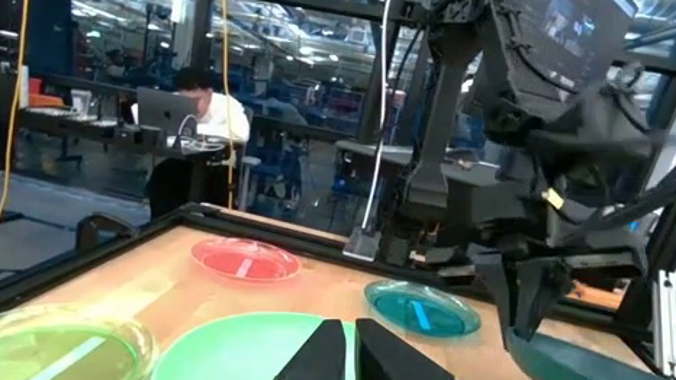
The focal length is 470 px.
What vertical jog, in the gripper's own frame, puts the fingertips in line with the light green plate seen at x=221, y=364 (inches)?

down 6.1 in

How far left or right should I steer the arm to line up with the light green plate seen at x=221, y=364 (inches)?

left 3.0 in

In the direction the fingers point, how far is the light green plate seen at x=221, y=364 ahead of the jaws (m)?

0.226 m

